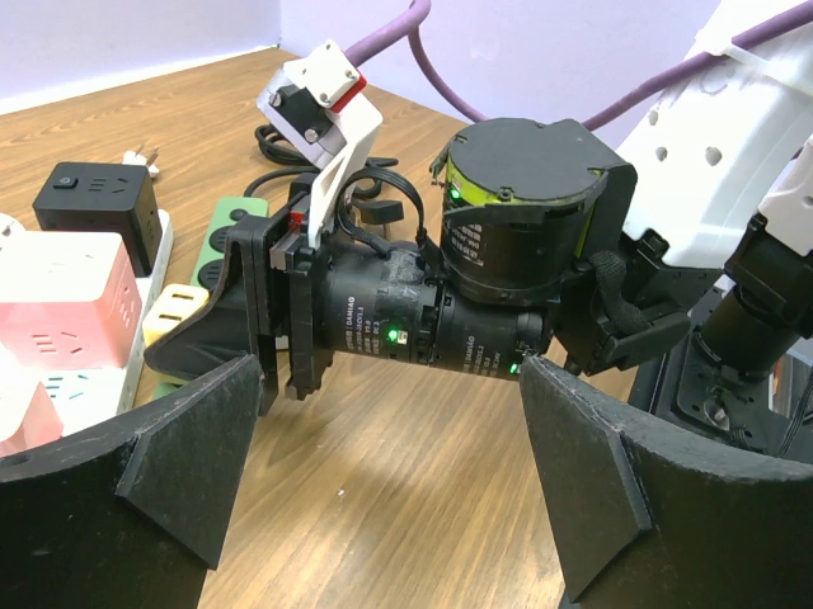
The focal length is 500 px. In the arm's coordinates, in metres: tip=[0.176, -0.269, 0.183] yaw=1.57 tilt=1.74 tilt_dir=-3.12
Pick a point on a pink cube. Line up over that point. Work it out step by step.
Pink cube: at (69, 292)
Spot straight below the gripper: (351, 587)
Offset right in the image ≈ -0.167 m
Offset up in the image ≈ 0.103 m
Image right, in the arm's axes = (cos(yaw), sin(yaw)) = (cos(1.57), sin(1.57)) = (0.001, 1.000)
Image up, in the arm's axes = (-sin(yaw), cos(yaw)) = (-1.000, 0.001)
Move = offset right × image right + offset up × image up = -0.167 × (0.001, 1.000) + 0.103 × (-1.000, 0.001) = (-0.103, -0.167) m
Goal = tip + move = (0.176, -0.269) + (-0.103, -0.167) = (0.073, -0.436) m
Distance to move = √((-0.103)² + (-0.167)²) = 0.196 m
Lined up to begin with (within 0.02 m)? 0.196 ≥ 0.02, so no
